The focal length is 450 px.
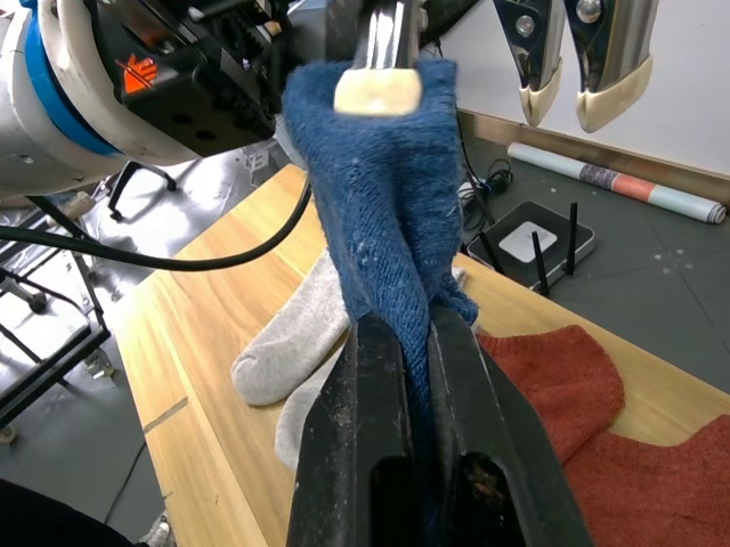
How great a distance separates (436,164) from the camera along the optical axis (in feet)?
0.312

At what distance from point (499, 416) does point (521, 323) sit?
0.259m

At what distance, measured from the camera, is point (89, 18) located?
0.130 meters

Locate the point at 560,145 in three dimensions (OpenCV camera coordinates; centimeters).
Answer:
(55.0, -34.8, 123.7)

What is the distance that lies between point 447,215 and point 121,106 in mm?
112

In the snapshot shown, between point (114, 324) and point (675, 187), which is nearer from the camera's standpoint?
point (114, 324)

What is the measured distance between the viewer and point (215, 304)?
47.0 cm

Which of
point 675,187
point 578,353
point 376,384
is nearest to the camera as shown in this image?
point 376,384

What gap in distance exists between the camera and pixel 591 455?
234 mm

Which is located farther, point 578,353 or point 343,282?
point 578,353

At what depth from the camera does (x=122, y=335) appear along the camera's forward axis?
504 millimetres

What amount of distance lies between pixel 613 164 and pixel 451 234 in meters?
1.221

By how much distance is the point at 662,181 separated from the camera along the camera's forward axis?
1025mm

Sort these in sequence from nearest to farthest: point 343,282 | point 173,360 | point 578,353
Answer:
point 343,282 < point 578,353 < point 173,360

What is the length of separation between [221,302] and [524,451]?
444 mm

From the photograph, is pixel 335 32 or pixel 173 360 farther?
pixel 173 360

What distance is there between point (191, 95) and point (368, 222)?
0.238 ft

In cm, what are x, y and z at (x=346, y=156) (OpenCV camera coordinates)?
(-0.4, -2.3, 9.2)

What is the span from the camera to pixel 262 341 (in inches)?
15.37

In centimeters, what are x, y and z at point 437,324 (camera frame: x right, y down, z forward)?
(1.3, 1.0, 8.2)

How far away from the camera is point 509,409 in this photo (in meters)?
0.066

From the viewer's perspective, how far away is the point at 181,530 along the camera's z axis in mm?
309

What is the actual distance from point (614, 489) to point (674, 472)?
0.029m
